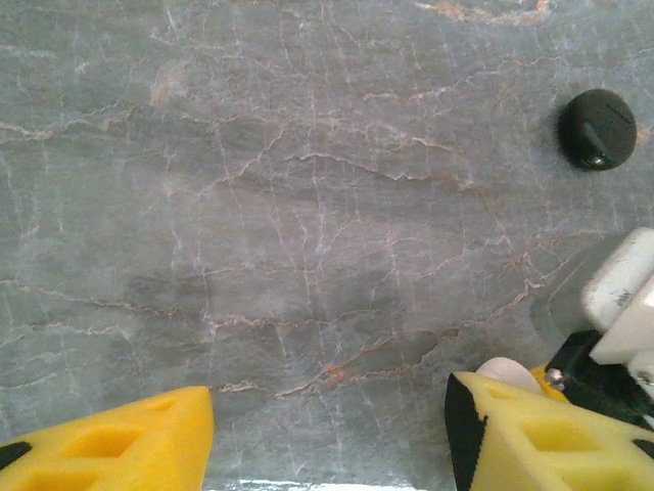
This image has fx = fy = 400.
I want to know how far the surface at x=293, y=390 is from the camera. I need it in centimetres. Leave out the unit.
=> 17
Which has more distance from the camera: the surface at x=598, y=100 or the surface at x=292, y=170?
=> surface at x=598, y=100
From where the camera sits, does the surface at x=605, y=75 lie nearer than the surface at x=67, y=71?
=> No.
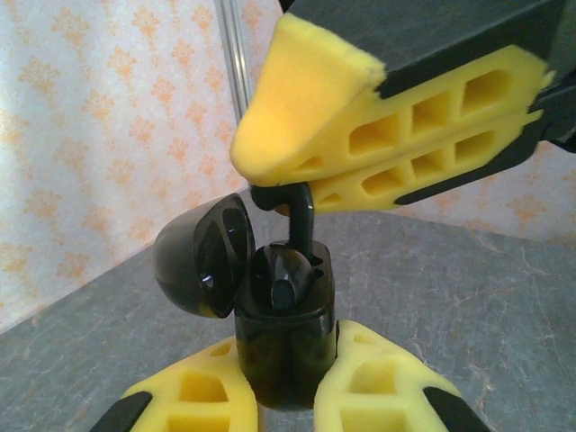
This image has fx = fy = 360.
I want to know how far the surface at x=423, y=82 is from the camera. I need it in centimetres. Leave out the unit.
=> 7
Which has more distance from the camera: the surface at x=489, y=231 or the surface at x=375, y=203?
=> surface at x=489, y=231
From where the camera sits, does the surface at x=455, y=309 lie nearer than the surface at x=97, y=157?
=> Yes.
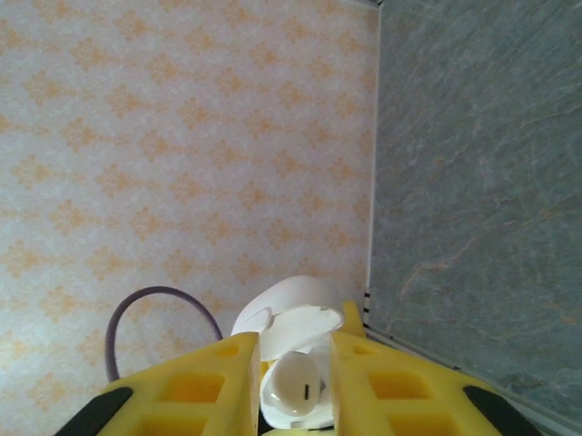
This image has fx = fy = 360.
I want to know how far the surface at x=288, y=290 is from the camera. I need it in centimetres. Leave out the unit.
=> 11
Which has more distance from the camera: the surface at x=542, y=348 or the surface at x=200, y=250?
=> surface at x=200, y=250
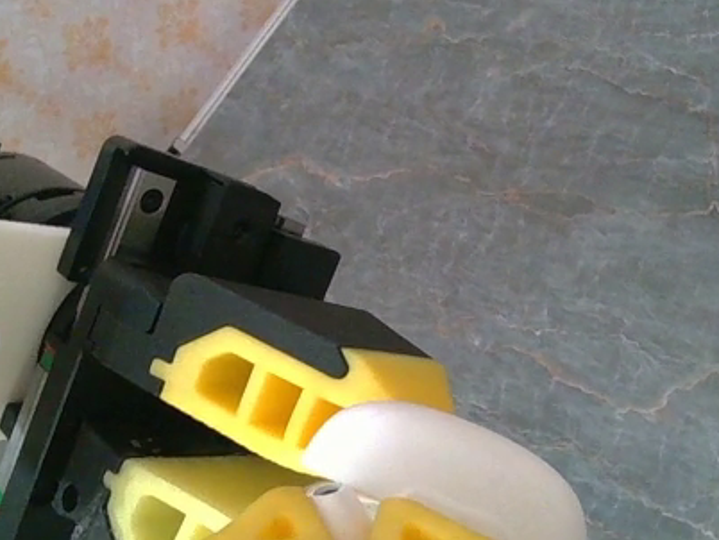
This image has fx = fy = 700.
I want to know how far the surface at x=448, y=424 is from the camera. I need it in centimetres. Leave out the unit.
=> 10
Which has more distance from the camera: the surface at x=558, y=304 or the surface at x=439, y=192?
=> surface at x=439, y=192
